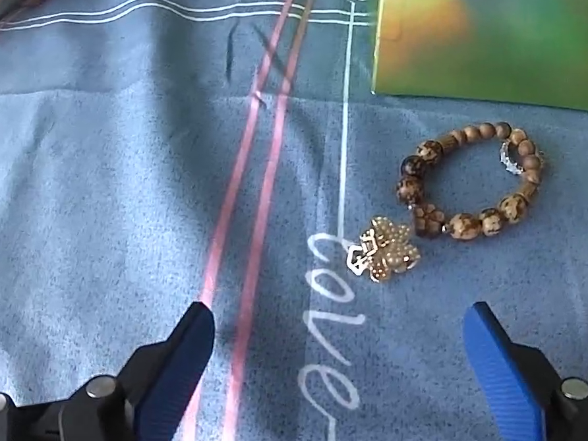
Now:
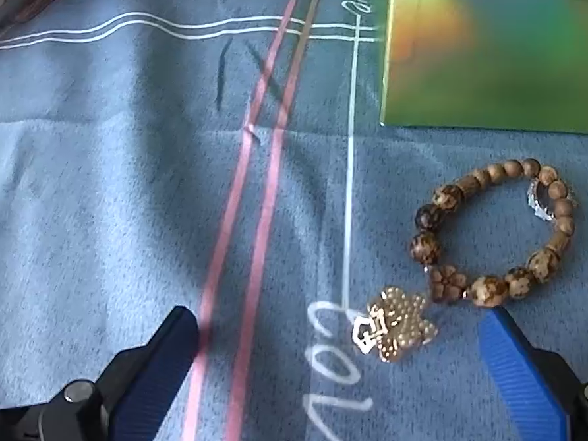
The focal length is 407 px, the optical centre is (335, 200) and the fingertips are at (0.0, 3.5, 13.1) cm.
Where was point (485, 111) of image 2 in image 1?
[465, 85]
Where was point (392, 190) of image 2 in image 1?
[381, 146]
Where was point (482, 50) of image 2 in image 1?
[463, 32]
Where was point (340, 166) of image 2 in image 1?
[336, 126]
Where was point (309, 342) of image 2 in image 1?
[309, 266]
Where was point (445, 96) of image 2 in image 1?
[429, 71]
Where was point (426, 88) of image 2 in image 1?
[412, 63]
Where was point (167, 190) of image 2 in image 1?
[184, 144]
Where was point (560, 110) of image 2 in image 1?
[534, 86]
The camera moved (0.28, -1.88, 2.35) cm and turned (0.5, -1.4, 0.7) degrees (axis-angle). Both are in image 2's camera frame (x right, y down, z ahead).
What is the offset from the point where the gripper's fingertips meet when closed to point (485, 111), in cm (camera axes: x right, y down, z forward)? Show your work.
Match in image 1: (465, 85)
Lens distortion: too large to triangulate
Estimated depth ≈ 16.3 cm
Right of the camera ≈ 6.4 cm
Down from the camera ≈ -3.8 cm
From the fingertips = (right, down, depth) - fingertips = (6.4, -3.8, 16.3) - (0.0, 3.5, 13.1) = (6.4, -7.3, 3.2) cm
Would closing now pinch that exact spot? no
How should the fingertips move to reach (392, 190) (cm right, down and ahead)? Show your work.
Match in image 1: (381, 146)
Lens distortion: small
With the camera's turn undone = (381, 146) rotated by (-0.5, 1.4, -0.7) degrees = (390, 149)
Disparity in y = 149 - 190 = -41 px
Pixels from centre = 149 - 200 = -51 px
Depth = (focal length × move down - pixels from centre × move ahead) / disparity = (407 × (-1.88) - (-51) × 2.35) / (-41) = (-765.16 - (-119.85)) / (-41) = -645.31 / (-41) = 15.7 cm
Right of the camera = (x - centre x) × depth / focal length = (392 - 335) × 15.7 / 407 = 2.2 cm
Down from the camera = (y - centre y) × depth / focal length = (190 - 200) × 15.7 / 407 = -0.4 cm
From the fingertips = (right, down, depth) - fingertips = (2.2, -0.4, 15.7) - (0.0, 3.5, 13.1) = (2.2, -3.9, 2.6) cm
Would closing now pinch that exact spot? no
